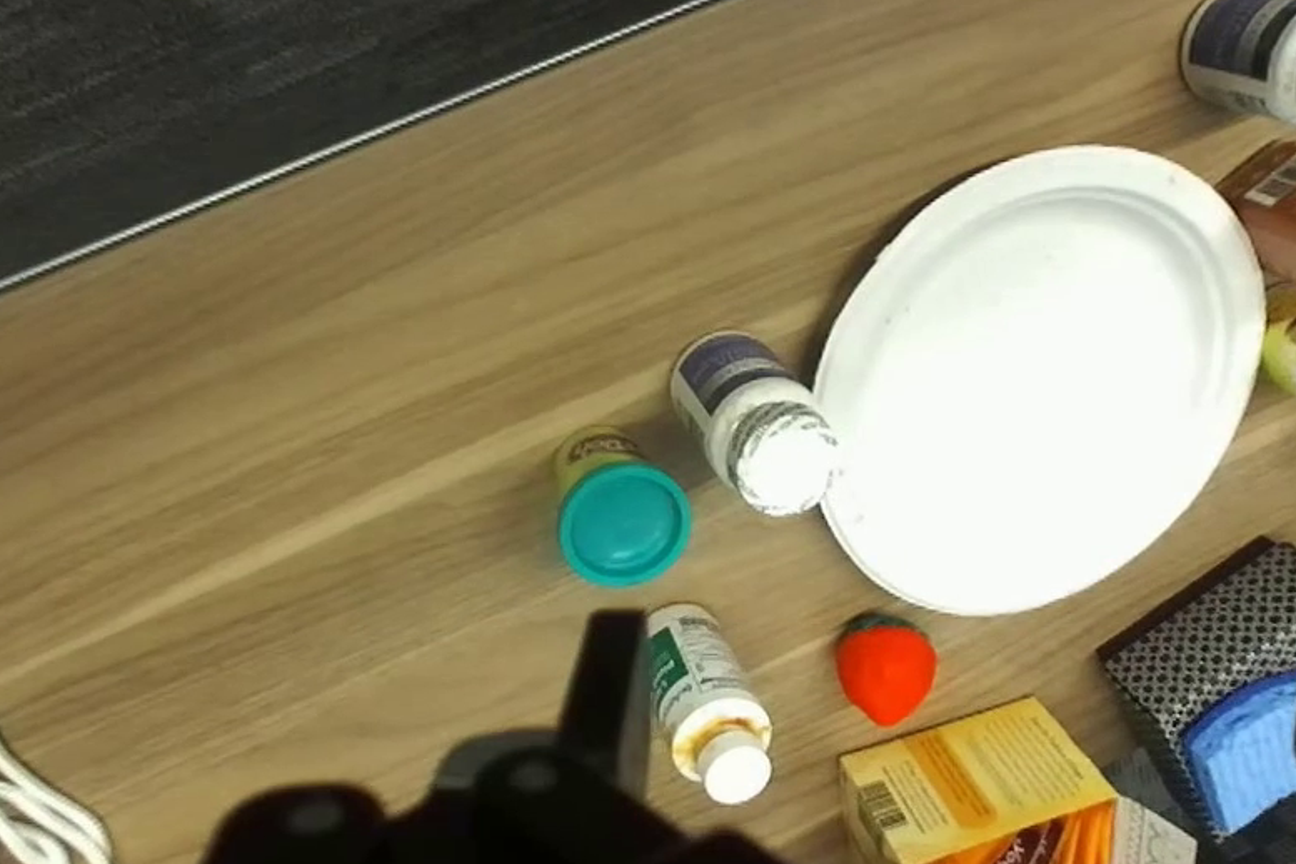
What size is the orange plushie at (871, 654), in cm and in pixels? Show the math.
Physical size ~ 4.8 cm
Endpoints: (841, 630), (924, 698)
Size in the image = sqrt((924 - 841)**2 + (698 - 630)**2) = 107 px
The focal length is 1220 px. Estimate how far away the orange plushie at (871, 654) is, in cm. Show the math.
Distance from the camera = focal length * physical size / size in the image = 1220 * 4.8 / 107 = 54.7 cm
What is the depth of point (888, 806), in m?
0.58
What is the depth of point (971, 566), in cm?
56.9
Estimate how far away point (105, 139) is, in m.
1.26
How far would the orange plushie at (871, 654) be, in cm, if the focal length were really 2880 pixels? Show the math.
Distance from the camera = focal length * physical size / size in the image = 2880 * 4.8 / 107 = 129.2 cm
